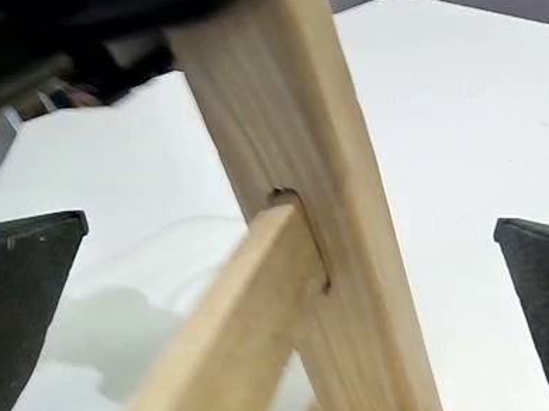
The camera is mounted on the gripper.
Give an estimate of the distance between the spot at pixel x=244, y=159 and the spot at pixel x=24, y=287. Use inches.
2.1
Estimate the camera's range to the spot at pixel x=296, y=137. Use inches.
3.8
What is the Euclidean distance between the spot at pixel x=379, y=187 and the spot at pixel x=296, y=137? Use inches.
1.0
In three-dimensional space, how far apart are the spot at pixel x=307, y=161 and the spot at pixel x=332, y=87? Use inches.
0.7
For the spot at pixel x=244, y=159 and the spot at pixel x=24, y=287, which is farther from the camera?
spot at pixel x=244, y=159
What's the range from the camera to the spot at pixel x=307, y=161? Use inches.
3.9
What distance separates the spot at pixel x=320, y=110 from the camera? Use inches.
3.5
